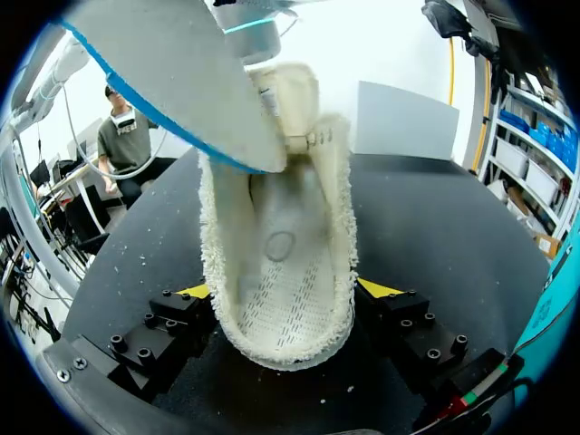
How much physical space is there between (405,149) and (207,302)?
41.9 centimetres

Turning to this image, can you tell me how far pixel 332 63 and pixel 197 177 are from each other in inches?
55.54

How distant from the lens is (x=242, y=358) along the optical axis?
0.279 ft

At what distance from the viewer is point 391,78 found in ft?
3.507

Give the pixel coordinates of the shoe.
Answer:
(281,263)

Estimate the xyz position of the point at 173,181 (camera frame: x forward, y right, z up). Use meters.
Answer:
(0.277, -0.197, 0.055)

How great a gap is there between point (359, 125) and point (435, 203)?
189 millimetres

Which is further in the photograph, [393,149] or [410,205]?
[393,149]

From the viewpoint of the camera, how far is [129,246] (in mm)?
156

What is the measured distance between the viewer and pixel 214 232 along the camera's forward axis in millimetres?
89

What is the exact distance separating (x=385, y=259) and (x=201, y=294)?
135mm

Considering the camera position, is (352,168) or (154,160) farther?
(154,160)

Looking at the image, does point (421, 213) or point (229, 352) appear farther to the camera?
point (421, 213)

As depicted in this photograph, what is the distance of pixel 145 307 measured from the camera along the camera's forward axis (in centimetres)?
10.3

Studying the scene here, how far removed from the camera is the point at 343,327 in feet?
0.207

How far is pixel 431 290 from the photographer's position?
0.110m

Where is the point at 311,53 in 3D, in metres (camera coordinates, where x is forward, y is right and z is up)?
(1.038, 0.156, 1.185)

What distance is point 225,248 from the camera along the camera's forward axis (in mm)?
92
